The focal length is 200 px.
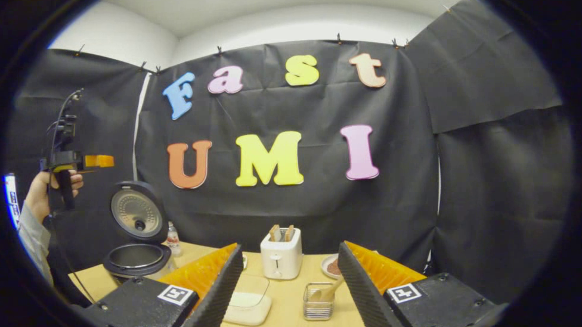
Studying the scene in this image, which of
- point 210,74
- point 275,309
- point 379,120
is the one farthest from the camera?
point 210,74

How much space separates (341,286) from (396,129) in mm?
895

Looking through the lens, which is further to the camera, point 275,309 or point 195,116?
point 195,116

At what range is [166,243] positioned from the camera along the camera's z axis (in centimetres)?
69.5

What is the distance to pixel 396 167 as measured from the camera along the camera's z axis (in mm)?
888

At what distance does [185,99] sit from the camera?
1.044 metres

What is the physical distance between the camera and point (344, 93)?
987 millimetres

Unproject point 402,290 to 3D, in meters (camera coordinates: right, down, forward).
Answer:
(0.053, 0.066, 0.058)

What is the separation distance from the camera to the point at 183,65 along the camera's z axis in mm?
1055

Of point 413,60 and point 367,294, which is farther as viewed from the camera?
point 413,60

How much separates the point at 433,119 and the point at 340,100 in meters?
0.571

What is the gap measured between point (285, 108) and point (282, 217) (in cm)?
65.7

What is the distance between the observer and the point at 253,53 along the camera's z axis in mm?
1065

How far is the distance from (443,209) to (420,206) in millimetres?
147

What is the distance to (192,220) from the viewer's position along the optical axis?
3.221 ft

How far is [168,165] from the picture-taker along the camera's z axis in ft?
3.324

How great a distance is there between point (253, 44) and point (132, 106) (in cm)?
103.5

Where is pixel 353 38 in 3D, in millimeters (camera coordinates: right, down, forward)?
(466, -1061, 1081)

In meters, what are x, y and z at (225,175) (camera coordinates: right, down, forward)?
(-0.357, 0.072, 1.006)

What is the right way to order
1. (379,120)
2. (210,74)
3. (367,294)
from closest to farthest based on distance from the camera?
(367,294) → (379,120) → (210,74)

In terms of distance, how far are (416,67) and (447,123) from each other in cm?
53.3

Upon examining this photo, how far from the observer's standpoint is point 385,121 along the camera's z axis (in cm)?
91.5
